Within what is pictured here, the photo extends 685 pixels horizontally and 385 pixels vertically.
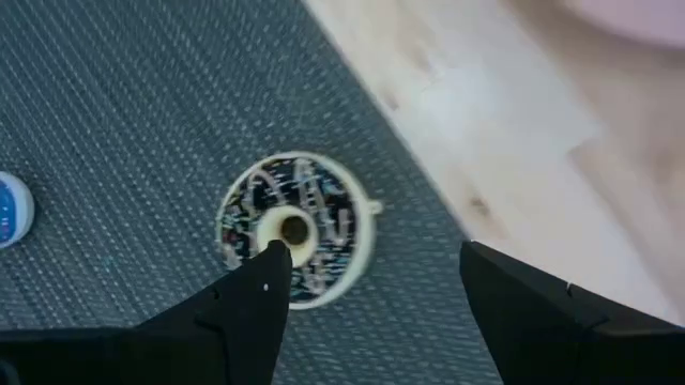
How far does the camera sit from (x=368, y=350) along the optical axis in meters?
0.196

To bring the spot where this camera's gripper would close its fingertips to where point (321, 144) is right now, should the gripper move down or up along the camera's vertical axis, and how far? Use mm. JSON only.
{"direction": "up", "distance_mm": 47}

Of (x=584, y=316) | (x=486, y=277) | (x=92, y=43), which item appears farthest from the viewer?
(x=92, y=43)

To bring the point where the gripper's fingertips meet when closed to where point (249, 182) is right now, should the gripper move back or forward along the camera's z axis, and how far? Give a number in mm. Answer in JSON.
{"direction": "forward", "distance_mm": 63}

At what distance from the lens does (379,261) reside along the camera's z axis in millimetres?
194

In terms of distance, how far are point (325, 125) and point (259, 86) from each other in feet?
0.148

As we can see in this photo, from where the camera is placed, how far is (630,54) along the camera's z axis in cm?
17.3

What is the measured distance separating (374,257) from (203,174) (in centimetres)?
11.0

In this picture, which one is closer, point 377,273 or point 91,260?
point 377,273

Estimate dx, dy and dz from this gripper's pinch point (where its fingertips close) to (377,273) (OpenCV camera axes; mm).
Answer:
(8, 25, 85)

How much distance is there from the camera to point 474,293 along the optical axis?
9.7cm

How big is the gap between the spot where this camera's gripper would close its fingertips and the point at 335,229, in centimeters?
5.9

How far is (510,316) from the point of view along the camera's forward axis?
80mm

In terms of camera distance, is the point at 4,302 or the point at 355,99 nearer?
the point at 355,99

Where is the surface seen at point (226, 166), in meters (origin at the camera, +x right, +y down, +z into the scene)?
(-0.069, -0.017, 0.203)

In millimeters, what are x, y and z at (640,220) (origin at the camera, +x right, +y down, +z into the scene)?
(152, 13, 176)

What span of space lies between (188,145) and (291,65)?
0.077 meters

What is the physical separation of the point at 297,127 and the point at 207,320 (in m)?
0.149

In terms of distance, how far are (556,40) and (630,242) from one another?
111 mm

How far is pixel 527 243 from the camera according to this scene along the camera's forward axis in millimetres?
184

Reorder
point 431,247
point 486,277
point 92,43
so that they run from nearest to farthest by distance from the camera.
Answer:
point 486,277 < point 431,247 < point 92,43

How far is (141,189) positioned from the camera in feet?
0.692

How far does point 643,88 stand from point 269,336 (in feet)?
0.690

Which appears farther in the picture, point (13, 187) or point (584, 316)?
point (13, 187)

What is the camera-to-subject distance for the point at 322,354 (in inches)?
7.87

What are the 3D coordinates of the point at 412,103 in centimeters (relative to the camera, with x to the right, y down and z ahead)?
(3.7, -5.0, 18.8)

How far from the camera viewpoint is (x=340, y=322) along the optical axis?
0.198 meters
